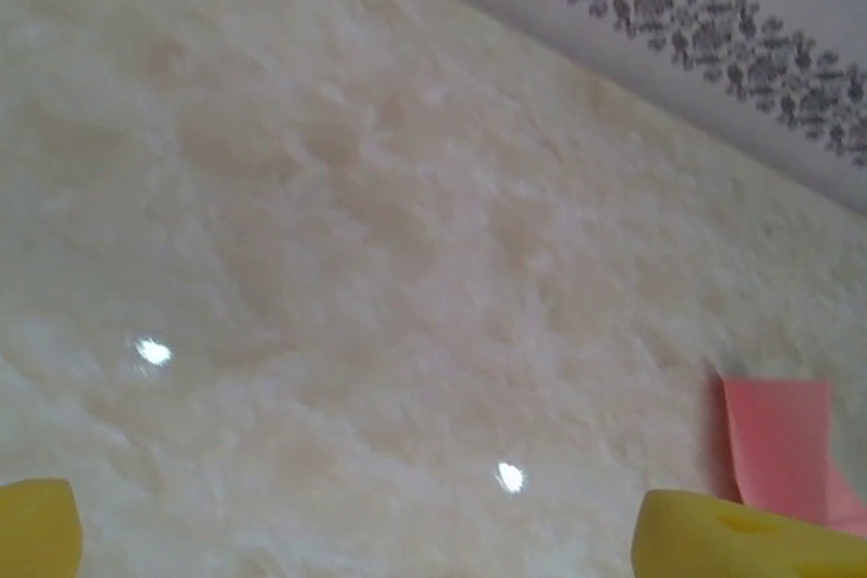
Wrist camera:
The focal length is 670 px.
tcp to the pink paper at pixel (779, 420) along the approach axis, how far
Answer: 0.261 m.
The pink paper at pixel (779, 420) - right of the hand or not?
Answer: Yep.
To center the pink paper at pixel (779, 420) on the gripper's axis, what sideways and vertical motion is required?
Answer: Right by 0.260 m; down by 0.189 m.
